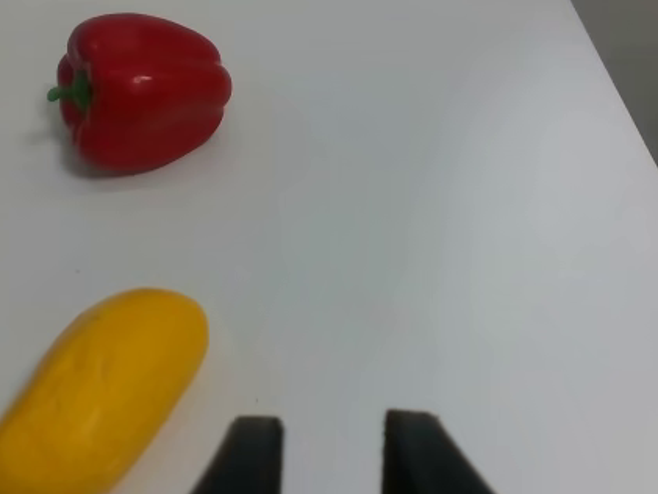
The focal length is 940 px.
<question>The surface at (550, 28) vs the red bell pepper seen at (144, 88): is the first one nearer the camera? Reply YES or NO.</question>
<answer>NO</answer>
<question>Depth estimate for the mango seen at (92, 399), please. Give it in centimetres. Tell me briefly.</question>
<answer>38.1 cm or so.</answer>
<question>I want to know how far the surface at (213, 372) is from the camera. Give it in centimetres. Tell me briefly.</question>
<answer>It's 44.5 cm away.</answer>
